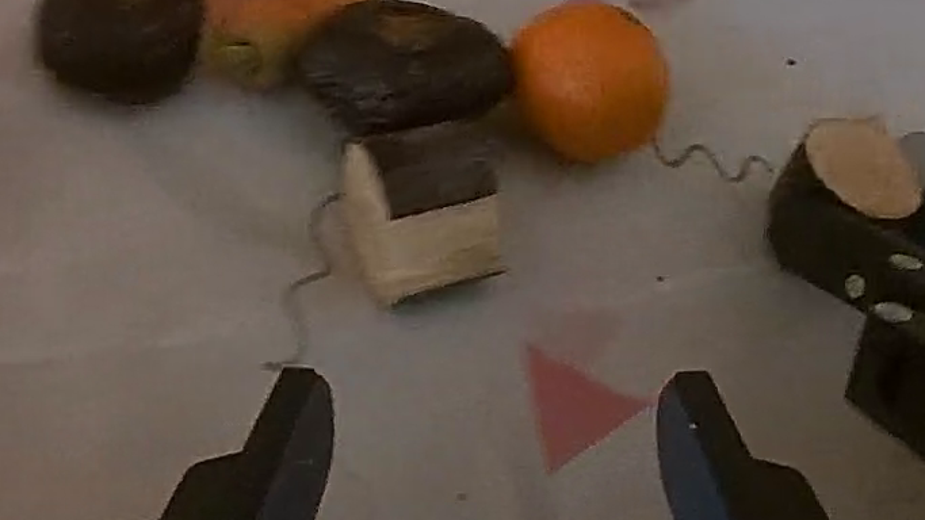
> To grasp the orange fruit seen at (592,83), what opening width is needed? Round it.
4 centimetres
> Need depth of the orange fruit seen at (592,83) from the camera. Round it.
19 centimetres
